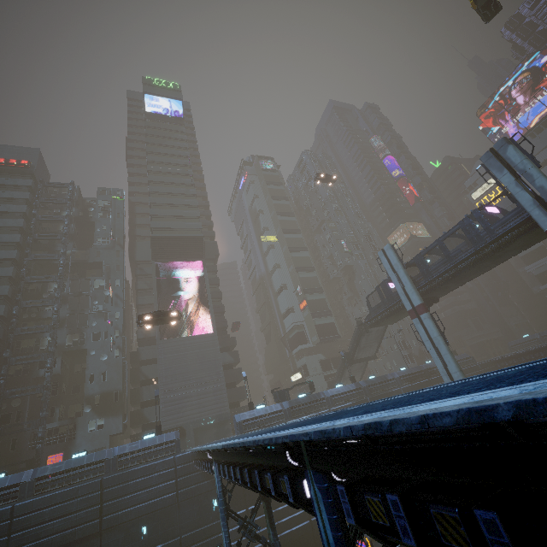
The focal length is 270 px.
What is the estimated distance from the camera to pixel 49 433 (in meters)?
34.3

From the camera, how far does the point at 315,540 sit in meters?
26.7

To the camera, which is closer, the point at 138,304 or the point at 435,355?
the point at 435,355

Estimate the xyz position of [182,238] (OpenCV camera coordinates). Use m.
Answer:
(-16.59, -6.46, 49.84)

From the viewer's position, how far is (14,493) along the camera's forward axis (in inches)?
870

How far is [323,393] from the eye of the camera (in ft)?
117

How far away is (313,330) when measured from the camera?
195 ft

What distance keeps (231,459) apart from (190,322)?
183ft

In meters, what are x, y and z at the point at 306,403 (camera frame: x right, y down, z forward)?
(4.05, 16.04, 33.66)

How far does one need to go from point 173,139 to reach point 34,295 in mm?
42698

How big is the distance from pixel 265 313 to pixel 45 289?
49252mm

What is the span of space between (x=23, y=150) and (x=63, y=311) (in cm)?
3279

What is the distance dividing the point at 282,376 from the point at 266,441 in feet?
215

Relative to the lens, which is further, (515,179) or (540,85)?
(540,85)

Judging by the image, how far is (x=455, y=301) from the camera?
7675 centimetres

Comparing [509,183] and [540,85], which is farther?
[540,85]

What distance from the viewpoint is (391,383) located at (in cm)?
3928

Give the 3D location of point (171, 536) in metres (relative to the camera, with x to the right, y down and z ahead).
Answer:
(-8.80, 22.66, 23.58)

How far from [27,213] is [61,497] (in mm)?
42743

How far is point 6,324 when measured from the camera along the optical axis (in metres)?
37.6

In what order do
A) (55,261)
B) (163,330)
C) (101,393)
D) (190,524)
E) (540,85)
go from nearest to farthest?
(190,524) < (101,393) < (55,261) < (163,330) < (540,85)

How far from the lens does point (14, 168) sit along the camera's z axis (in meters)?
47.5

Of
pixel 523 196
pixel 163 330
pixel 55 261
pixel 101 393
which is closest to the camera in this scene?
pixel 523 196
